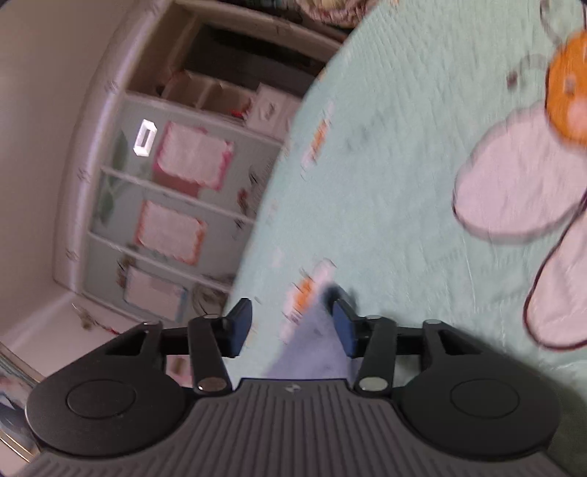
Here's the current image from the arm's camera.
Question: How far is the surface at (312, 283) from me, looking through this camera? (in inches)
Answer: Approximately 11.0 in.

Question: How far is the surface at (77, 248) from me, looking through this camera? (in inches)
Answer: Approximately 85.1 in.

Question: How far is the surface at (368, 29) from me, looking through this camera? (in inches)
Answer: Approximately 15.7 in.

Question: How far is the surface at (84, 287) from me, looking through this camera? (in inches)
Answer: Approximately 89.8 in.

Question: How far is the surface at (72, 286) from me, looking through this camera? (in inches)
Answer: Approximately 88.6 in.

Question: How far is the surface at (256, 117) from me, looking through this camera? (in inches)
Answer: Approximately 82.3 in.

